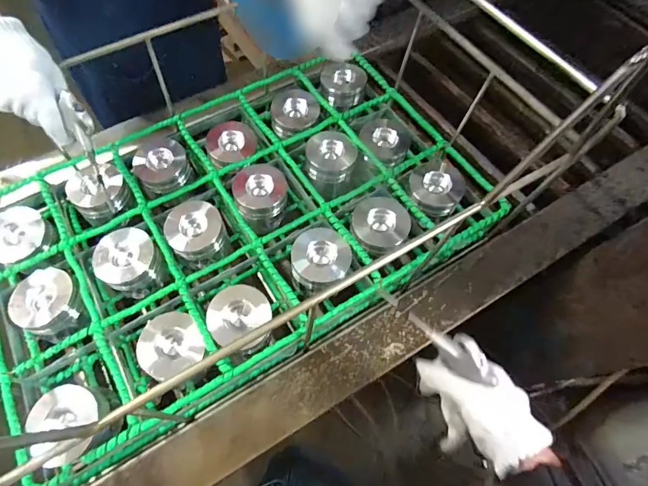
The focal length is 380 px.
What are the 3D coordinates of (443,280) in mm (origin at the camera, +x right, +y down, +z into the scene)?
(199, 64, 664)

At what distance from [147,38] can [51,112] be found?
194 mm

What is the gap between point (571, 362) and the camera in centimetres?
91.0

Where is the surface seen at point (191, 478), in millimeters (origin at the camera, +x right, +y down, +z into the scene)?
(-181, 320, 497)

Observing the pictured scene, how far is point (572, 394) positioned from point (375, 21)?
38.38 inches

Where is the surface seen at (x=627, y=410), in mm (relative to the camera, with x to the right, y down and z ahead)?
(798, 446, 1094)

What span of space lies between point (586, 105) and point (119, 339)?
0.670 meters

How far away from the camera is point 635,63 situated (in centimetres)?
32.5

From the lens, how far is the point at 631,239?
703 mm

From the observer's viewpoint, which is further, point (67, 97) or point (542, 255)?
point (542, 255)

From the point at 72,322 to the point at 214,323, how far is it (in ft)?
0.763

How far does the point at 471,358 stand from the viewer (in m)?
0.418

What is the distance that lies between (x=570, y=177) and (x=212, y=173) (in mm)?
721

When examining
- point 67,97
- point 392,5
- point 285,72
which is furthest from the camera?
point 392,5

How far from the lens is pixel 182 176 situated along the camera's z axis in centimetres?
67.3

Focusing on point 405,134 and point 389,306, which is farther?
point 405,134

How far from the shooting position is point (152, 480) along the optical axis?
493 millimetres

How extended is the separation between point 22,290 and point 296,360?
43.4cm

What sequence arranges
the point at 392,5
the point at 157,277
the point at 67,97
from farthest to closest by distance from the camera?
the point at 392,5
the point at 157,277
the point at 67,97

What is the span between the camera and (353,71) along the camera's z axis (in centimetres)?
78.5

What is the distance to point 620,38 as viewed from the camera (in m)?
1.071

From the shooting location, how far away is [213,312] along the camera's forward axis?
0.541 metres

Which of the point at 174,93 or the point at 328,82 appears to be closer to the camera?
the point at 174,93
